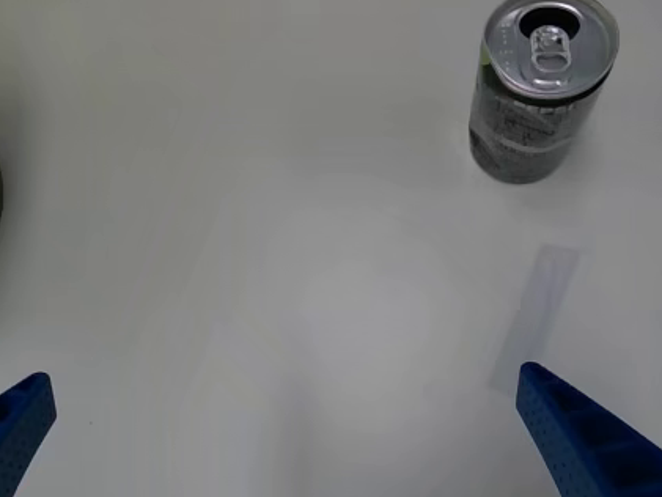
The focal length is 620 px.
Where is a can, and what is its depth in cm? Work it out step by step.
Location: (538, 71)
Edge pixels: (479, 55), (589, 110)
Span in the image = sqrt((589 - 479)^2 + (110 - 55)^2) = 123 px
Physical span: about 5.2 cm
Distance = focal length * physical span / span in the image = 620 * 5.2 / 123 = 26.2 cm
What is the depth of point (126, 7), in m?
0.434
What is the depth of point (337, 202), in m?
0.358
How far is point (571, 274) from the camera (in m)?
0.317
